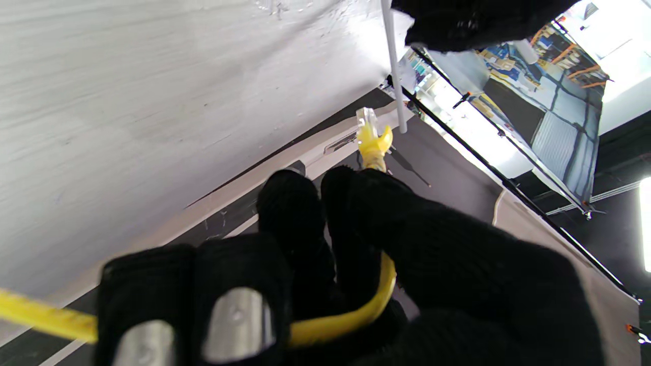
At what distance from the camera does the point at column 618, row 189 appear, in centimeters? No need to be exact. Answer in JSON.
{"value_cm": 340}

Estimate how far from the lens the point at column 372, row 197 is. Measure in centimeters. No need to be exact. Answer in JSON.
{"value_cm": 8}

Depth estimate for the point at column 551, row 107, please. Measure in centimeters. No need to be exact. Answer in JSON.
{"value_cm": 183}

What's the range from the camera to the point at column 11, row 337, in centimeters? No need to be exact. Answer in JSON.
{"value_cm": 34}

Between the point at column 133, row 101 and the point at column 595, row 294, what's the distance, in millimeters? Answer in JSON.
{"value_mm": 1280}

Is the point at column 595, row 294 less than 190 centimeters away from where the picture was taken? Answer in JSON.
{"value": true}

